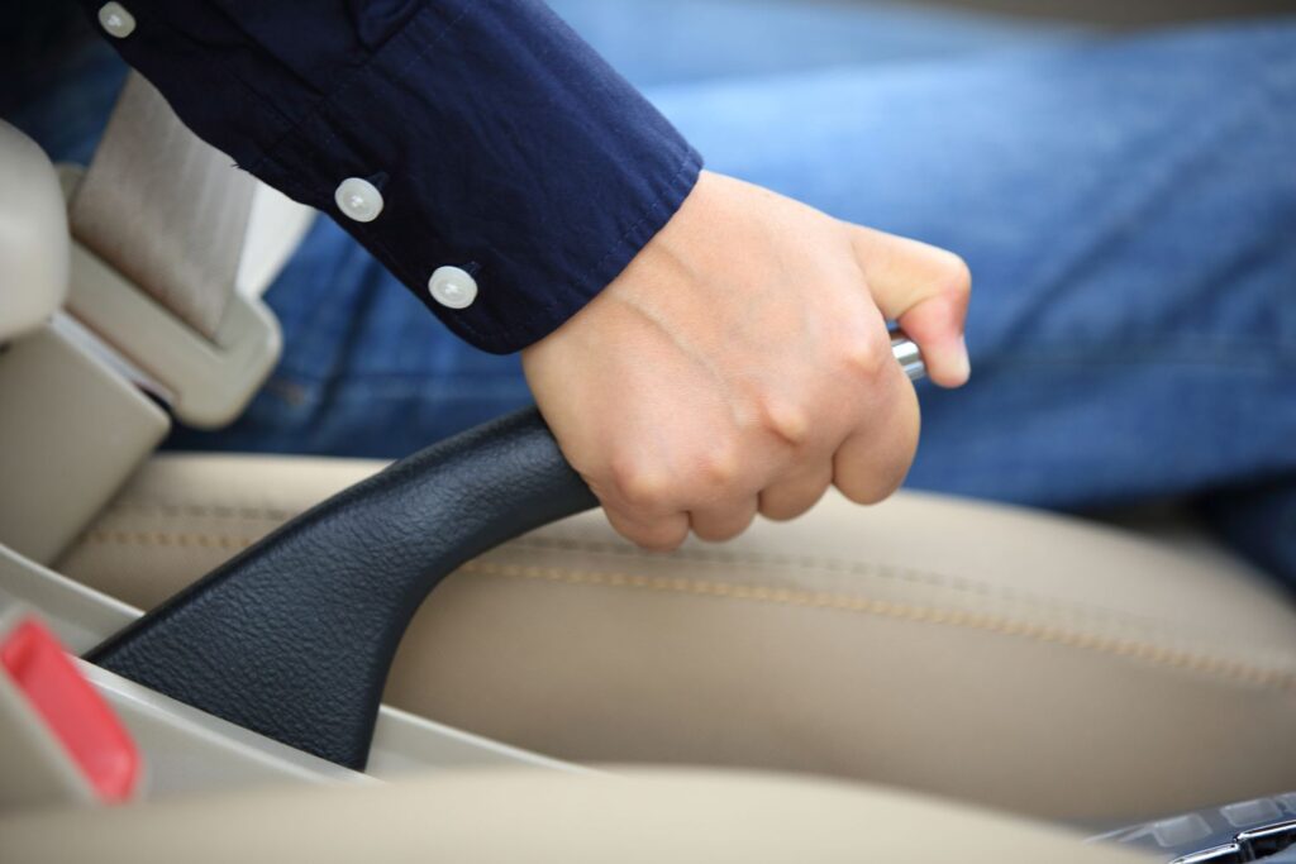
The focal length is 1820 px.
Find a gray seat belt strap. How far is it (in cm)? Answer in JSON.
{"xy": [165, 208], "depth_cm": 51.9}
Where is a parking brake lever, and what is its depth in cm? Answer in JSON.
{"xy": [353, 590], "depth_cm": 47.8}
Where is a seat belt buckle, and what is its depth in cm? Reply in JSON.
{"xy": [170, 339], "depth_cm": 52.4}
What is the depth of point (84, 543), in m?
0.525
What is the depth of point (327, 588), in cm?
47.6
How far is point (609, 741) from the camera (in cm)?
54.7
